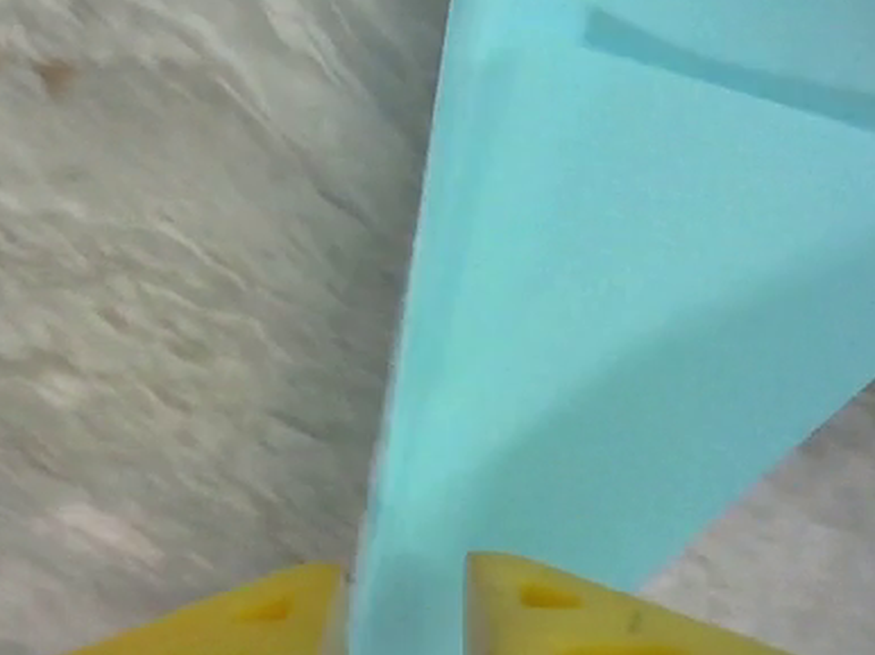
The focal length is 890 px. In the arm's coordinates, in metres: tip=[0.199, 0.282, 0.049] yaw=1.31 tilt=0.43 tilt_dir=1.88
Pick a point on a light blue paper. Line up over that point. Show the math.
Light blue paper: at (785, 3)
Spot straight below the gripper: (314, 468)
Offset right in the picture ≈ 0.077 m
Offset up in the picture ≈ 0.064 m
Picture right, in the arm's axes = (cos(yaw), sin(yaw)) = (cos(1.31), sin(1.31)) = (0.258, 0.966)
Picture up, in the arm's axes = (-sin(yaw), cos(yaw)) = (-0.966, 0.258)
Move = offset right · picture right + offset up · picture up = 0.077 · (0.258, 0.966) + 0.064 · (-0.966, 0.258) = (-0.042, 0.091) m
Target = tip + move = (0.199, 0.282) + (-0.042, 0.091) = (0.157, 0.373) m
Distance to move = √((-0.042)² + 0.091²) = 0.100 m
Lined up before moving (within 0.02 m)? 0.100 ≥ 0.02, so no
